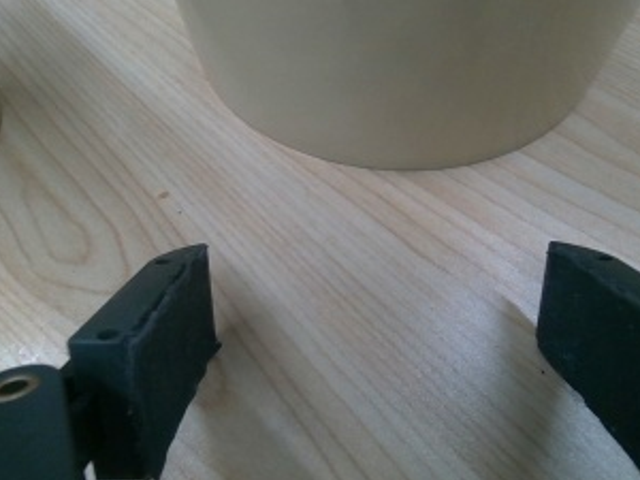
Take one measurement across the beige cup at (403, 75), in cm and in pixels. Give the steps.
True span ≈ 10.6 cm
Endpoints: (208, 75), (594, 75)
Apparent span = 594 - 208 = 386 px
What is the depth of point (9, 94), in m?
0.142
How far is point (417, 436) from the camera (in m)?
0.094
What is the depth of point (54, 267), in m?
0.113
